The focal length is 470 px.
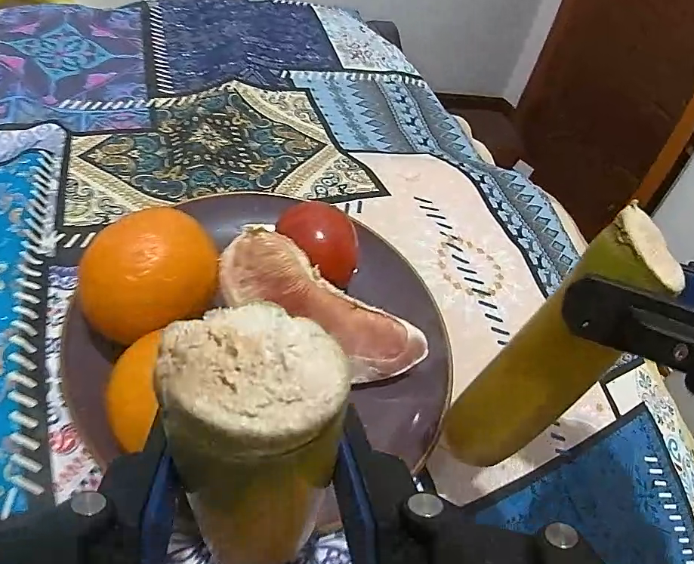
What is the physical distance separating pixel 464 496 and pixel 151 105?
390mm

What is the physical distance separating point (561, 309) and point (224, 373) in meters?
0.10

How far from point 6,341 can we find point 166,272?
0.306ft

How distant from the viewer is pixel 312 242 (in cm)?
22.8

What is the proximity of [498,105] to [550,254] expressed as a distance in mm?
2046

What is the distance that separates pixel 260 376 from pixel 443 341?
173mm

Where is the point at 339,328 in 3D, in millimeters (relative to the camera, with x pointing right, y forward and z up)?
(-3, 214, -21)

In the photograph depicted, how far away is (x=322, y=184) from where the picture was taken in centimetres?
33.8

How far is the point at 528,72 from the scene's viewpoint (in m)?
1.95

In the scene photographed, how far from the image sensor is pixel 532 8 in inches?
68.45

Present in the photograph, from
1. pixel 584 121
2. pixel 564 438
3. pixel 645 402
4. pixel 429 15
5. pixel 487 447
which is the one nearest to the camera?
pixel 487 447

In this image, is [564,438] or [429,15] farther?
[429,15]

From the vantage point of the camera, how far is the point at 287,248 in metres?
0.20

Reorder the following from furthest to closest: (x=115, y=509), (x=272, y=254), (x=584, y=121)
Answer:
1. (x=584, y=121)
2. (x=272, y=254)
3. (x=115, y=509)

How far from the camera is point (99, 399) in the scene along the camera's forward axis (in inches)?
7.02

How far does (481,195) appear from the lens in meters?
0.38

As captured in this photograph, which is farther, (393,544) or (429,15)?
(429,15)

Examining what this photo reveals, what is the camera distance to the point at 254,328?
8.6 centimetres

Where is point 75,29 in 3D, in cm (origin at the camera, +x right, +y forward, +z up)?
(-28.3, 39.0, 28.6)

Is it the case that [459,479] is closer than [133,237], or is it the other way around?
[133,237]

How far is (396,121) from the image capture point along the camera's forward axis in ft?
1.53

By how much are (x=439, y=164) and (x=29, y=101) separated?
36.1cm

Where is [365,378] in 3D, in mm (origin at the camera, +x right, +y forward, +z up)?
(9, 220, -46)
